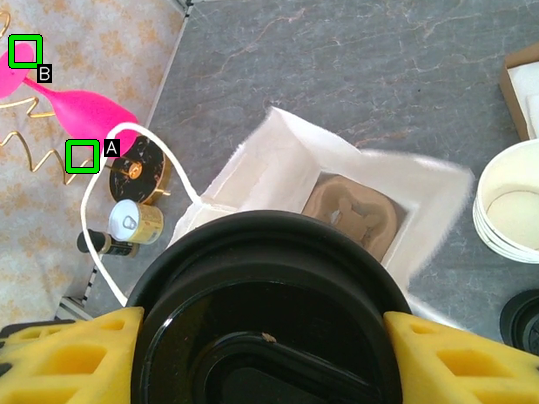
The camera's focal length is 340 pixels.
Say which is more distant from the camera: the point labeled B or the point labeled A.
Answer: the point labeled A
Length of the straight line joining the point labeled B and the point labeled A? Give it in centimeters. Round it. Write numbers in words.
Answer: thirty-three centimetres
